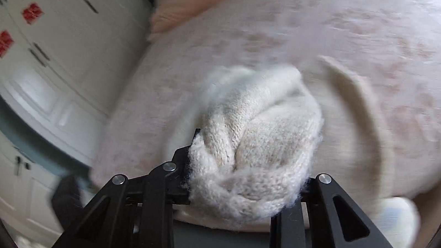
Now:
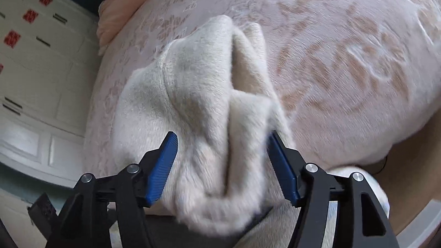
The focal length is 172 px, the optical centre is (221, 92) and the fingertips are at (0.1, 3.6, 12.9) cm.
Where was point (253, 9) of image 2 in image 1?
[355, 61]
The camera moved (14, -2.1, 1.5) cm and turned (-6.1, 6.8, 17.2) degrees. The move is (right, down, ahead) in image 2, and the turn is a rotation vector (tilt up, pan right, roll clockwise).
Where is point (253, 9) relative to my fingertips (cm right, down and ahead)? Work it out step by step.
Match in image 1: (355, 61)
Lens distortion: too large to triangulate
Estimated depth ~ 24.4 cm
Right of the camera ~ 4.9 cm
Down from the camera ~ -13.0 cm
Offset = (right, down, depth) - fingertips = (4.9, -13.0, 24.4) - (0.1, 3.6, 12.9) = (4.8, -16.6, 11.5) cm
Between the fingers? no
